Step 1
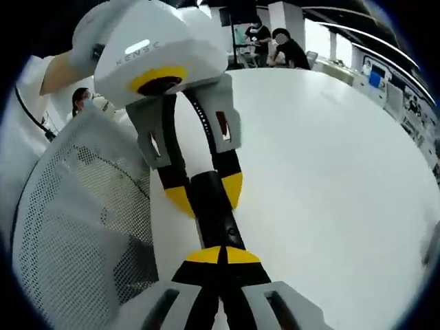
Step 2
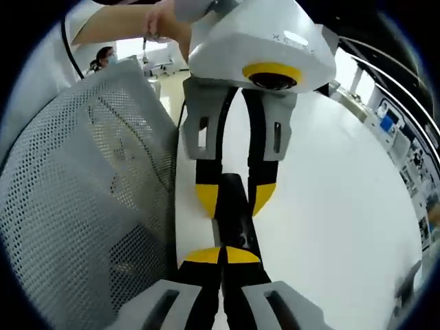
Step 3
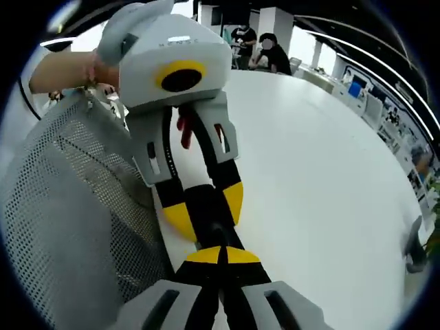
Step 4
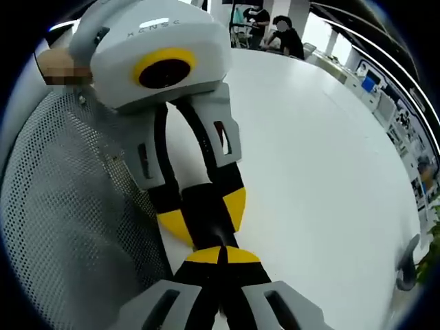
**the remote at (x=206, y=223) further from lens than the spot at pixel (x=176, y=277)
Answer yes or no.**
Yes.

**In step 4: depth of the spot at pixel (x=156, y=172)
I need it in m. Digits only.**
0.100

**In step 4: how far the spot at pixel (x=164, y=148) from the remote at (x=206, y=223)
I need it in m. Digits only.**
0.076

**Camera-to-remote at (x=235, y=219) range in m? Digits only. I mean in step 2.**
0.141

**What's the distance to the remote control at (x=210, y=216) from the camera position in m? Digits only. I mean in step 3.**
0.139

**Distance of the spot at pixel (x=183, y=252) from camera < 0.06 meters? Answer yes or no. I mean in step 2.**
No.

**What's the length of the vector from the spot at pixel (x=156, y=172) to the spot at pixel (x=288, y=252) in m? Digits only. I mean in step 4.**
0.159

